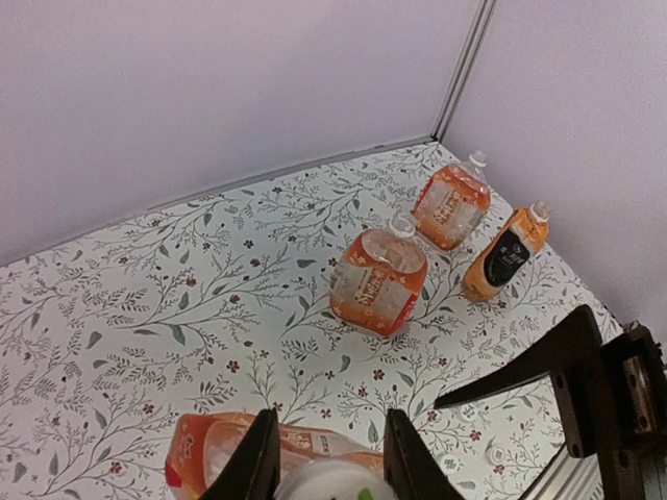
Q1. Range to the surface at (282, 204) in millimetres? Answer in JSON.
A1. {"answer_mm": 651}

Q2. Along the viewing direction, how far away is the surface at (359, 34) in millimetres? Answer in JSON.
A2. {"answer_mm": 583}

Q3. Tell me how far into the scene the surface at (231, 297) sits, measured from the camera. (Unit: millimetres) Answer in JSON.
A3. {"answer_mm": 506}

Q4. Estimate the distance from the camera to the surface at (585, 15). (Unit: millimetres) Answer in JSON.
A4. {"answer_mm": 500}

